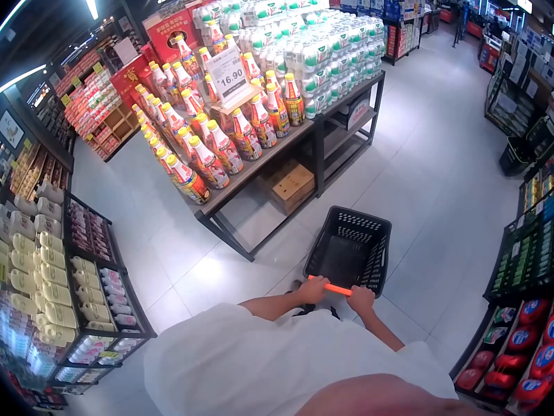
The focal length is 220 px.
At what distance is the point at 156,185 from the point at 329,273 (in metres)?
2.07

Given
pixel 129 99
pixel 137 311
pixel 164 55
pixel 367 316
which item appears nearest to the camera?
pixel 367 316

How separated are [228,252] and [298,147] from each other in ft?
3.33

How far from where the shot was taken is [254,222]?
5.846 ft

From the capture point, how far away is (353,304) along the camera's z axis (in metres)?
0.64

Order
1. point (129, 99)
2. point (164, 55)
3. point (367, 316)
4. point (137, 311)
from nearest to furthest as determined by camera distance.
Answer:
point (367, 316), point (164, 55), point (129, 99), point (137, 311)

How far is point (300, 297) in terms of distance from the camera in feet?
2.02

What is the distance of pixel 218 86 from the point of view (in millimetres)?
696

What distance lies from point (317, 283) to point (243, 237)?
1128mm

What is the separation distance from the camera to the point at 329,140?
144.8 centimetres

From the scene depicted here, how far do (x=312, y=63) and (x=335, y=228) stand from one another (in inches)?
40.30

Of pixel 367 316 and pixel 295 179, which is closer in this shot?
pixel 367 316

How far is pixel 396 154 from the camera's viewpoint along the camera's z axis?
1.75 metres

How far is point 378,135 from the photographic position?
1.89 meters

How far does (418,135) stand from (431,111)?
0.59 meters

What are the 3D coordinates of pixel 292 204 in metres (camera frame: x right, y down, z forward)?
(0.112, -0.027, 1.582)

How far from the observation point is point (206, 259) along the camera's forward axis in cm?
174.5

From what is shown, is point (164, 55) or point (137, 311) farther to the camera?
point (137, 311)

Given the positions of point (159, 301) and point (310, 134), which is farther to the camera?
point (159, 301)

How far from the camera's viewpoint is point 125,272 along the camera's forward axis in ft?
5.94

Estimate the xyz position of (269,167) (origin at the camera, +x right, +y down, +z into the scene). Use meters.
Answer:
(-0.059, -0.301, 1.602)

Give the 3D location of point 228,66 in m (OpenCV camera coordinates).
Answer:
(-0.187, -0.522, 0.660)

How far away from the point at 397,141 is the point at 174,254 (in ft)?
8.05
